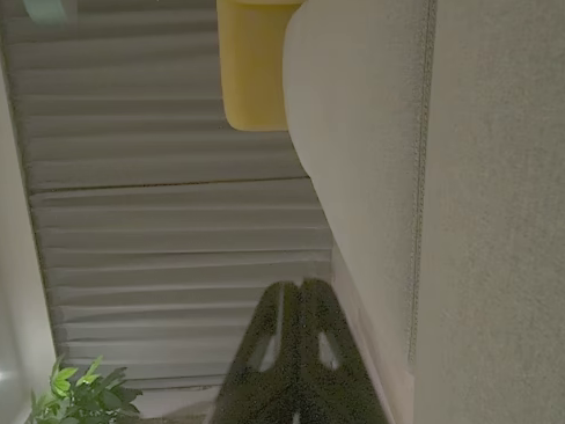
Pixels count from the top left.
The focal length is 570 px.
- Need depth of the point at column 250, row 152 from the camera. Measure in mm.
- It's roughly 3960 mm from the lens.
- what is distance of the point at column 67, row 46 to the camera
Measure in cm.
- It's 372.7 cm away.
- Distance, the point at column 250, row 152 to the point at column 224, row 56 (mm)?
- They're about 1077 mm apart.
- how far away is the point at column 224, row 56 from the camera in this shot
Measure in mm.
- About 2956 mm.
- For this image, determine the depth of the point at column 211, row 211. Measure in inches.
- 160.1 in.
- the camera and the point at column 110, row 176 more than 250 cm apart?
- Yes.
